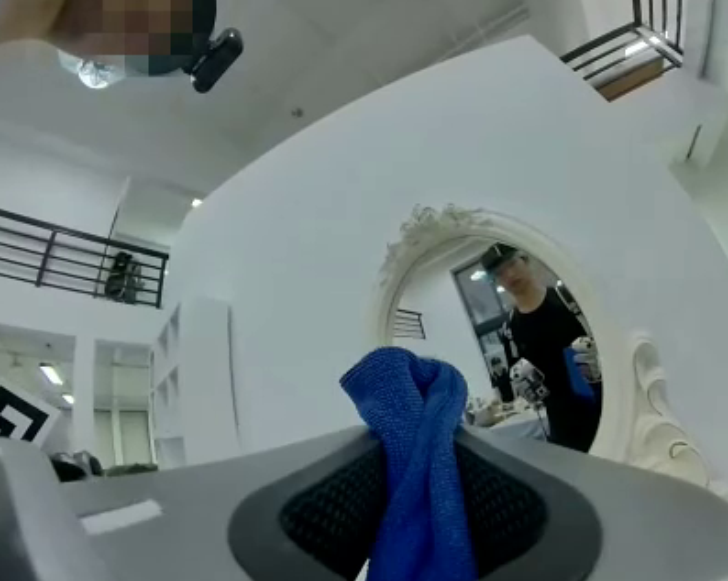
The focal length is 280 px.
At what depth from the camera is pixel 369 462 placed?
0.082 meters

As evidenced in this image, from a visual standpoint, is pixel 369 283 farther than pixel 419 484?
Yes

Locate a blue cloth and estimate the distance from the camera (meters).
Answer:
[409,499], 0.078 meters

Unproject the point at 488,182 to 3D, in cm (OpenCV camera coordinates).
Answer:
(27.1, -24.4, 54.7)

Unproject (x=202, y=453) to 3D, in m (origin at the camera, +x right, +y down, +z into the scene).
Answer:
(-0.693, 0.668, 1.021)

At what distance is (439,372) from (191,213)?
3.422 m

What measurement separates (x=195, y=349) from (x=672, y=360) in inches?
61.54

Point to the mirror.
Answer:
(521, 332)

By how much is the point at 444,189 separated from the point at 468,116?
0.761 feet

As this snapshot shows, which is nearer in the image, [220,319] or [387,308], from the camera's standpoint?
[387,308]

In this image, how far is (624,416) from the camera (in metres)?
0.283

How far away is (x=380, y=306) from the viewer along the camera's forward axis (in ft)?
2.183

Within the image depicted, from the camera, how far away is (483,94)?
604mm

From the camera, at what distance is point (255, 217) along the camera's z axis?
1.409 metres

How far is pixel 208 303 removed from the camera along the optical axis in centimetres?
134.3

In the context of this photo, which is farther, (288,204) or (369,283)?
(288,204)

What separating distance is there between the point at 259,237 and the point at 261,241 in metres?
0.037

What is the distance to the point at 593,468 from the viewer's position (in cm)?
5.0

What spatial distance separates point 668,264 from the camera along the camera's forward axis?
0.286 m
